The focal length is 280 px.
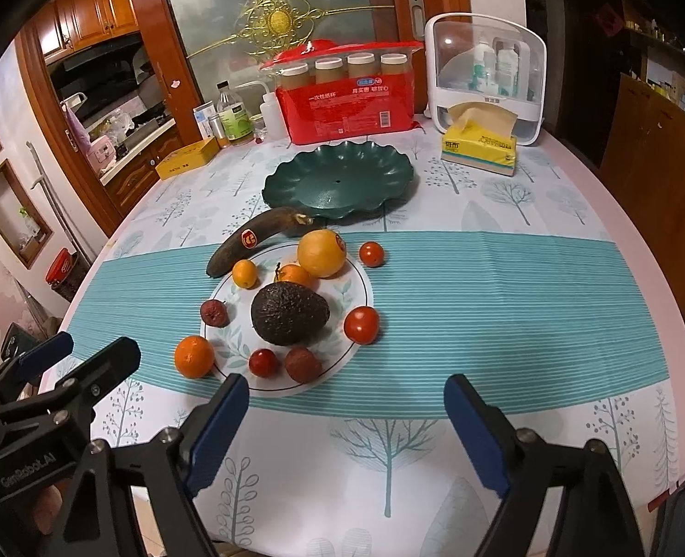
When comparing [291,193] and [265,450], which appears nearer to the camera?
[265,450]

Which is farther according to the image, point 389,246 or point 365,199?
point 365,199

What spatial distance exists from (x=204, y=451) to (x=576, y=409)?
29.0 cm

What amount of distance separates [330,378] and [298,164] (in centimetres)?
39.5

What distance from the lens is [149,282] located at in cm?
37.9

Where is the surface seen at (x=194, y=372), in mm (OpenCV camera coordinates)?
(-148, 91, 241)

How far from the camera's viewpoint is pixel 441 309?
27.1cm

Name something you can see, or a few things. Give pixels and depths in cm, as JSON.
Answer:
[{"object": "dark avocado", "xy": [290, 320], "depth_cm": 23.8}, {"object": "empty dark green scalloped plate", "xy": [338, 184], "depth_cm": 43.6}, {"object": "blackened banana", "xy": [252, 241], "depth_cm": 34.8}, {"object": "orange", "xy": [194, 356], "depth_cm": 24.2}]

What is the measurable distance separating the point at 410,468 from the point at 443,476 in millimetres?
29

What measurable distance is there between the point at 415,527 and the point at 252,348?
0.229 meters

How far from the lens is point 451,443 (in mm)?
188

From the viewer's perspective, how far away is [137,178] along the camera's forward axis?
125.7 centimetres

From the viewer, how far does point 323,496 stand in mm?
175

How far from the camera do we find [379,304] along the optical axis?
0.287 m

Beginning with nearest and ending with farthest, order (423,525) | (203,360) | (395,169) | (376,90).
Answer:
1. (423,525)
2. (203,360)
3. (395,169)
4. (376,90)

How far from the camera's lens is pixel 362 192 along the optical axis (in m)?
0.412

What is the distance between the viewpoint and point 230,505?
0.565 feet

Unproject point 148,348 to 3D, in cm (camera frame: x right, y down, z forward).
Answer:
(-25.4, 8.7, 29.6)
